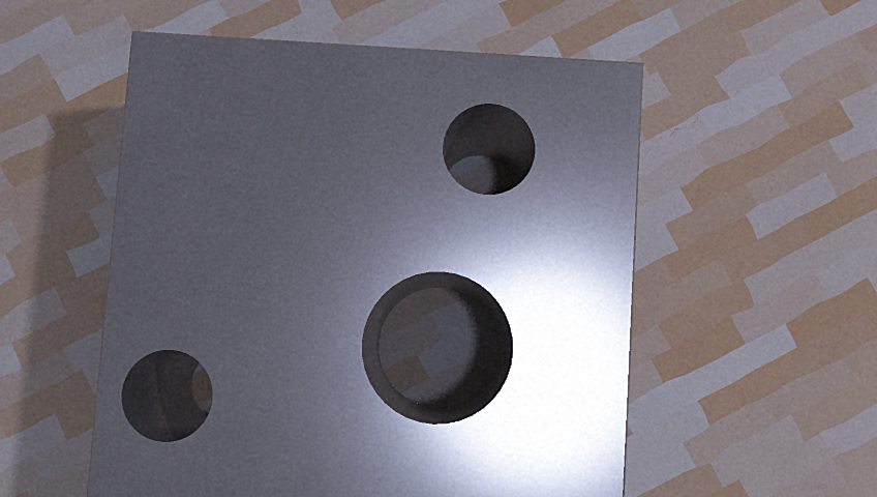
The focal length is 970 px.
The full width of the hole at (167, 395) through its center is 0.021 metres.
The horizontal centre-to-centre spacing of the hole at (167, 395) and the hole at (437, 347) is 0.062 metres.
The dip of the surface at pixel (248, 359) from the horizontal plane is 0°.
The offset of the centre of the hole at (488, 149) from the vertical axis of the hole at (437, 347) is 0.047 metres.
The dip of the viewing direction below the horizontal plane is 84°.
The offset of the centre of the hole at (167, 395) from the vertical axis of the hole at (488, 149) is 0.092 metres.
